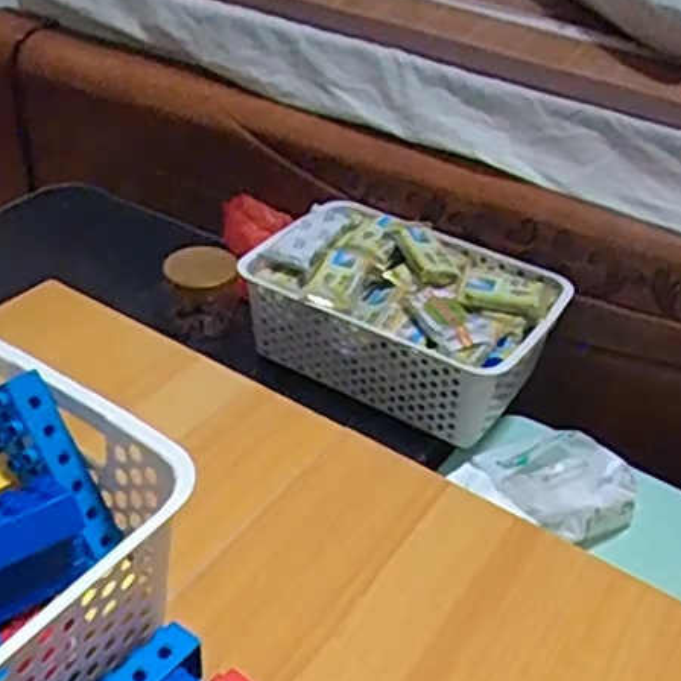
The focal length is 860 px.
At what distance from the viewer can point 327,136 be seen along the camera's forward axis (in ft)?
3.463

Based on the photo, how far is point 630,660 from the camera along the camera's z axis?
47.7cm

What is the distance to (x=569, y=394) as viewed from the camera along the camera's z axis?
1027mm

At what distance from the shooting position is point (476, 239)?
99.9 cm

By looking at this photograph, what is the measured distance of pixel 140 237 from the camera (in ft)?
3.879

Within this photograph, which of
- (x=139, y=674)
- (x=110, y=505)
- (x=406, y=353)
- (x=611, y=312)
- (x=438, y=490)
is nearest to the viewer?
(x=139, y=674)

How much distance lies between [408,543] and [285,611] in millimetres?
84

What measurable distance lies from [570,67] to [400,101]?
0.650ft

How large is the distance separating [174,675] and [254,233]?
2.372ft

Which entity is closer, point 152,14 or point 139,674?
point 139,674

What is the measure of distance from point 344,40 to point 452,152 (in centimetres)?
18.7

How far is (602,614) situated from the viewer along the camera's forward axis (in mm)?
494

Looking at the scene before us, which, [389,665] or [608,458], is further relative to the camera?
[608,458]

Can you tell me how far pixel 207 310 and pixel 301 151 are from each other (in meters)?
0.233

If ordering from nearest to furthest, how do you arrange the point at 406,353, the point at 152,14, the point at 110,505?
1. the point at 110,505
2. the point at 406,353
3. the point at 152,14

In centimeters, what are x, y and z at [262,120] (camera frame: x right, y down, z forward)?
(-9.8, -27.6, 108.2)

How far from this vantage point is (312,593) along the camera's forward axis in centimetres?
50.0

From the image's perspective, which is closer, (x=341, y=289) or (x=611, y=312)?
(x=341, y=289)

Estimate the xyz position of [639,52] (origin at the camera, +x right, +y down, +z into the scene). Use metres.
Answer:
(0.357, -0.344, 1.024)

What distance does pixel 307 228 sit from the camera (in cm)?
95.0

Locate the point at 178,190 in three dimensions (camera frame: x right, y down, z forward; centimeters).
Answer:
(-23.2, -21.5, 123.6)

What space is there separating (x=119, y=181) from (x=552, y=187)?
0.645m

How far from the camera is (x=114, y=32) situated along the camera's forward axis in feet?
4.028
